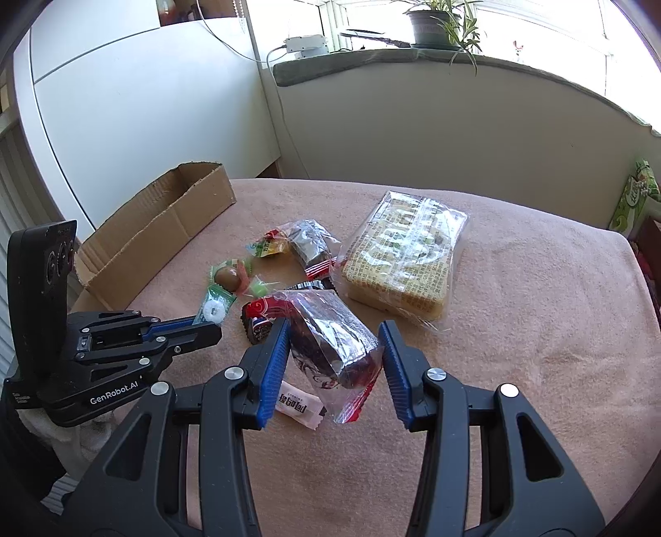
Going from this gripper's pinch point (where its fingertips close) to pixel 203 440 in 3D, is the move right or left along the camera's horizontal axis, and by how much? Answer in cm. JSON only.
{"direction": "left", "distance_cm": 3.3}

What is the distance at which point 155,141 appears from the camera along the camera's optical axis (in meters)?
0.394

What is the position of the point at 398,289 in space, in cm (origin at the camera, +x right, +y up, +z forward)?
(4.4, -1.9, 16.4)

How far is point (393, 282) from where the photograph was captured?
0.168 metres

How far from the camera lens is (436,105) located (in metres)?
0.511

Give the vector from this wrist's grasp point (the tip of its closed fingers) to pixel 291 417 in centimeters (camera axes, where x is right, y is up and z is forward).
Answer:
(-2.7, -6.5, 1.3)

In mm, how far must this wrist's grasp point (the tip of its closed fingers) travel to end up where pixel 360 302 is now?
76

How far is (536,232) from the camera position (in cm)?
21.4

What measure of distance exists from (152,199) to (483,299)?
507 mm

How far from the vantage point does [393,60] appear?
470 mm

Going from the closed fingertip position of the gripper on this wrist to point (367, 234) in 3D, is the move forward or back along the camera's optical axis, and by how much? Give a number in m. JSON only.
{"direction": "forward", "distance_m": 0.069}

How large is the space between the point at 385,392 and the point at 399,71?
2.174 feet

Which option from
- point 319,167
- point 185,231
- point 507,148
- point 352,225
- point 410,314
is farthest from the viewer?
point 319,167

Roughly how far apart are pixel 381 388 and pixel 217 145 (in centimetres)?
64.7

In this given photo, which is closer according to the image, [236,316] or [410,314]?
[410,314]

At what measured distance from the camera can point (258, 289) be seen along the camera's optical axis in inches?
8.50

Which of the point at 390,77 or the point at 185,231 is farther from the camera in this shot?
the point at 390,77

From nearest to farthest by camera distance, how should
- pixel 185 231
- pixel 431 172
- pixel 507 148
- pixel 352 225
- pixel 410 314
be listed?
pixel 410 314 → pixel 352 225 → pixel 185 231 → pixel 507 148 → pixel 431 172

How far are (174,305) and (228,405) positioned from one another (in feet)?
0.704

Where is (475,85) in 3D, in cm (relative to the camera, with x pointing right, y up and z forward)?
(34.5, 42.3, 43.1)

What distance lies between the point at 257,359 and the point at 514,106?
0.716m

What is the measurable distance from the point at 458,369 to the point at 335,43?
1.235 metres

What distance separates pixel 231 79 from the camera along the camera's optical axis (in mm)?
522

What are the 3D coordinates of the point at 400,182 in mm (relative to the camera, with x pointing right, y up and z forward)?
(199, 229, 699)

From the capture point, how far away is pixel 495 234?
223mm

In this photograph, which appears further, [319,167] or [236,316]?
[319,167]

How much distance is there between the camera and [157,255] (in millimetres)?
265
